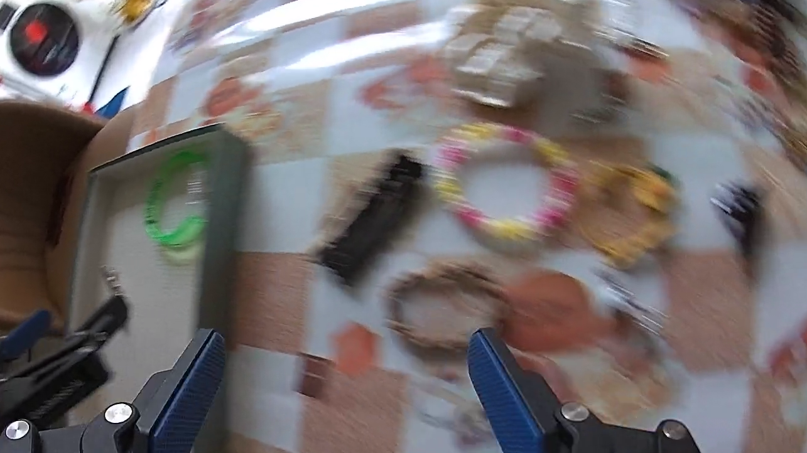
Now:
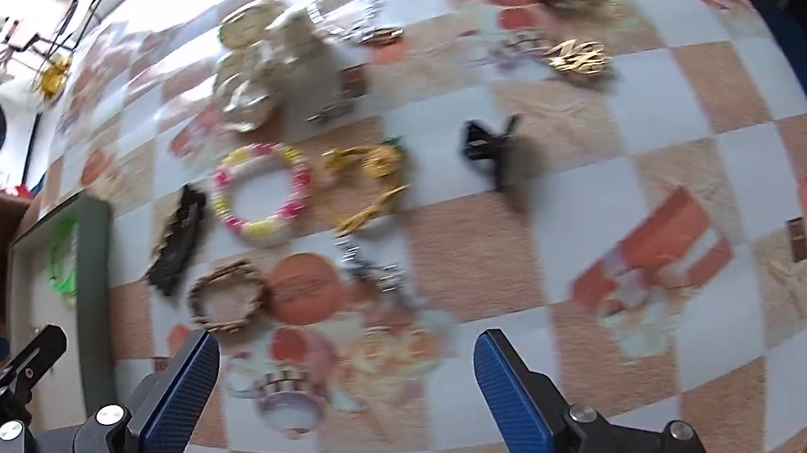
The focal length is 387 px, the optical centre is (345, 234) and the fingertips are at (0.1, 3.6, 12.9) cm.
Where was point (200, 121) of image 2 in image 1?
[410, 74]
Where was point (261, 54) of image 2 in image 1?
[538, 24]
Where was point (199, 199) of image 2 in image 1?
[413, 171]
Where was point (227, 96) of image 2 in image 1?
[464, 55]
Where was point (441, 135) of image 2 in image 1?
[700, 179]
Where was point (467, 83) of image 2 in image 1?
[721, 133]
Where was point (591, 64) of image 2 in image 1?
out of view
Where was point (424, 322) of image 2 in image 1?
[665, 371]
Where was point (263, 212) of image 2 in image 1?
[507, 210]
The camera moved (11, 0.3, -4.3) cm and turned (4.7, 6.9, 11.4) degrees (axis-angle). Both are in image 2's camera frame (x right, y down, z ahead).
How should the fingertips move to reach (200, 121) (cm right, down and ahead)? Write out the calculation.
Same point in image 1: (410, 74)
Lens distortion: too large to triangulate
Depth by eye ≈ 28.7 cm
Right of the camera ≈ -11.7 cm
Down from the camera ≈ -9.1 cm
From the fingertips = (right, down, depth) - fingertips = (-11.7, -9.1, 28.7) - (0.1, 3.6, 12.9) = (-11.8, -12.7, 15.8) cm
Would closing now pinch that exact spot? no
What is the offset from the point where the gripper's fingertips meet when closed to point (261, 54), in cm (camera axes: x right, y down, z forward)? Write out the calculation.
Same point in image 1: (538, 24)
Lens distortion: too large to triangulate
Depth by eye ≈ 22.1 cm
Right of the camera ≈ -5.3 cm
Down from the camera ≈ -11.3 cm
From the fingertips = (right, down, depth) - fingertips = (-5.3, -11.3, 22.1) - (0.1, 3.6, 12.9) = (-5.4, -14.9, 9.2) cm
Would closing now pinch that exact spot? no
